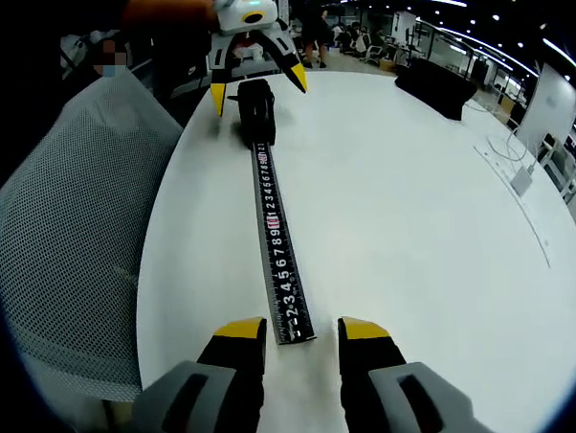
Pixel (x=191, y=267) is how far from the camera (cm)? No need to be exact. Pixel (x=191, y=267) sits about 17 centimetres away.
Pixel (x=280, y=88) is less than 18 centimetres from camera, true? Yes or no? No.
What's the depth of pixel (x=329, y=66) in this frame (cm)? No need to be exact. The depth is 313 centimetres.
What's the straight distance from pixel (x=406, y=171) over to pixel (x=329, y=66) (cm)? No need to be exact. It comes to 414 centimetres.
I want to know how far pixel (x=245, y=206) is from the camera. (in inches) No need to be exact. Approximately 8 inches.
